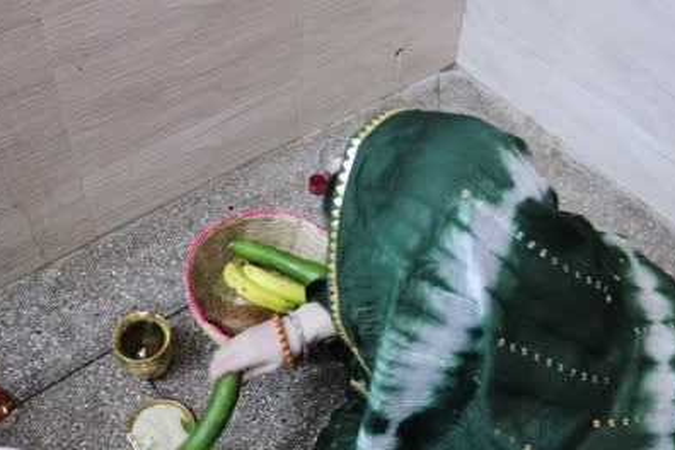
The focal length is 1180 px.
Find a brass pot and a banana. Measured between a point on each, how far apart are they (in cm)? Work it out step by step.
Brass pot: at (144, 343), depth: about 214.8 cm
Banana: at (253, 290), depth: about 206.9 cm
Difference in the image plane: about 23.0 cm
Depth difference = 214.8 - 206.9 = 7.9 cm
Straight-line distance = sqrt(difference in the image plane^2 + depth difference^2) = sqrt(23.0^2 + 7.9^2) = 24.3 cm
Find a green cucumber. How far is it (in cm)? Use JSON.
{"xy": [278, 259], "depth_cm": 207.3}
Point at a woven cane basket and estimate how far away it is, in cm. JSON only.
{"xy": [220, 254], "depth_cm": 215.9}
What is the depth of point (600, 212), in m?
2.480
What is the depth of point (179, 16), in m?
2.092
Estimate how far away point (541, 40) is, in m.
2.498
